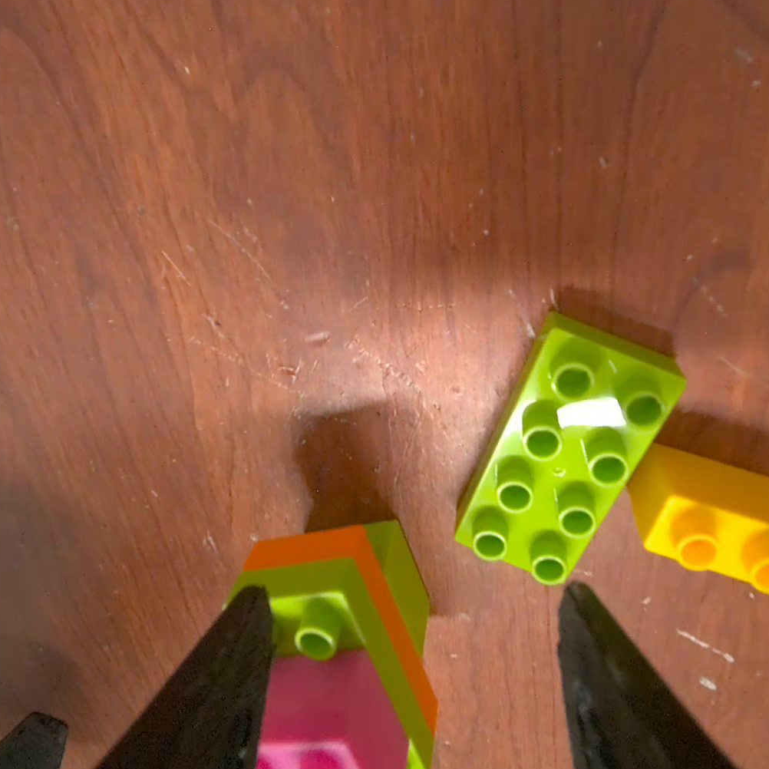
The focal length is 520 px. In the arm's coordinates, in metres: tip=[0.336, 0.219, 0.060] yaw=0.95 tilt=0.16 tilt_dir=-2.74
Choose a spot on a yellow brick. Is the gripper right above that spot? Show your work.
Yellow brick: at (722, 518)
Going straight down, the gripper lands at: (451, 456)
Error right in the image ≈ 0.060 m
Error up in the image ≈ 0.005 m, ignoring height (the point only appears below the landing spot because of the viewpoint)
Image right, in the arm's axes = (cos(yaw), sin(yaw)) = (cos(0.95), sin(0.95)) = (0.582, 0.813)
Image up, in the arm's axes = (-sin(yaw), cos(yaw)) = (-0.813, 0.582)
Move = error right × image right + error up × image up = 0.060 × (0.582, 0.813) + 0.005 × (-0.813, 0.582) = (0.031, 0.052) m
Target = tip + move = (0.336, 0.219) + (0.031, 0.052) = (0.367, 0.271) m
Distance to move = √(0.031² + 0.052²) = 0.061 m
Lined up (within 0.02 m)? 0.061 ≥ 0.02, so no
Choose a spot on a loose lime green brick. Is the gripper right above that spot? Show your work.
Loose lime green brick: at (571, 446)
Going straight down, the gripper lands at: (451, 456)
Error right in the image ≈ 0.028 m
Error up in the image ≈ 0.014 m
Image right, in the arm's axes = (cos(yaw), sin(yaw)) = (cos(0.95), sin(0.95)) = (0.582, 0.813)
Image up, in the arm's axes = (-sin(yaw), cos(yaw)) = (-0.813, 0.582)
Move = error right × image right + error up × image up = 0.028 × (0.582, 0.813) + 0.014 × (-0.813, 0.582) = (0.005, 0.031) m
Target = tip + move = (0.336, 0.219) + (0.005, 0.031) = (0.341, 0.250) m
Distance to move = √(0.005² + 0.031²) = 0.031 m
Lined up (within 0.02 m)? 0.031 ≥ 0.02, so no
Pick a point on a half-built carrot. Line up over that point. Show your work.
Half-built carrot: at (335, 573)
Going straight down, the gripper lands at: (451, 456)
Error right in the image ≈ -0.024 m
Error up in the image ≈ -0.011 m
Image right, in the arm's axes = (cos(yaw), sin(yaw)) = (cos(0.95), sin(0.95)) = (0.582, 0.813)
Image up, in the arm's axes = (-sin(yaw), cos(yaw)) = (-0.813, 0.582)
Move = error right × image right + error up × image up = -0.024 × (0.582, 0.813) + (-0.011) × (-0.813, 0.582) = (-0.005, -0.026) m
Target = tip + move = (0.336, 0.219) + (-0.005, -0.026) = (0.331, 0.193) m
Distance to move = √((-0.005)² + (-0.026)²) = 0.026 m
Lined up before the move (within 0.02 m)? 0.026 ≥ 0.02, so no
